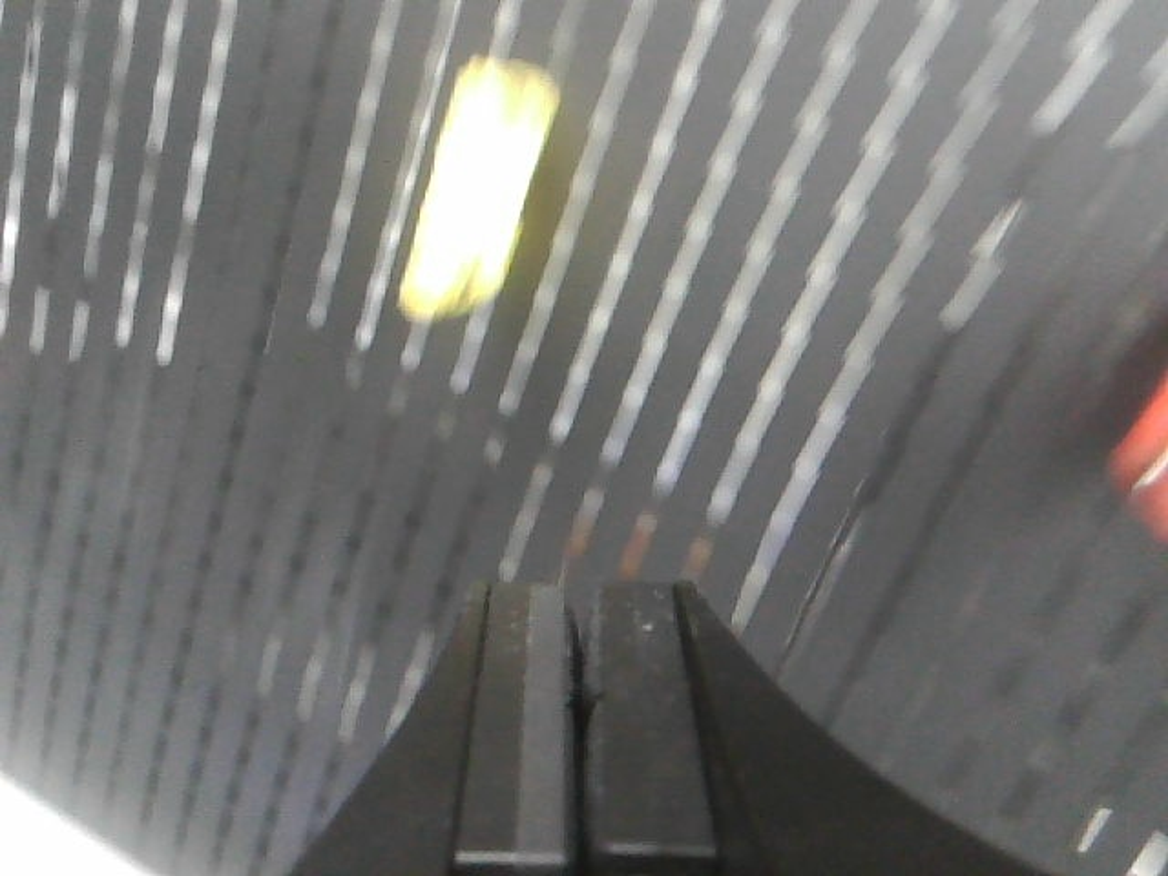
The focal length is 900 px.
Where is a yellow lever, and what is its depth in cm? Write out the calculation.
Location: (480, 185)
Endpoints: (429, 180), (523, 208)
Size in the image = √((523 - 429)² + (208 - 180)²) = 98 px
Physical size ≈ 2.3 cm
Depth = focal length · physical size / size in the image = 900 · 2.3 / 98 = 21.1 cm
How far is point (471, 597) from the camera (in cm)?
10.6
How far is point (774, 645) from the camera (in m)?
0.247
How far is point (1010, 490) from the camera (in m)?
0.221
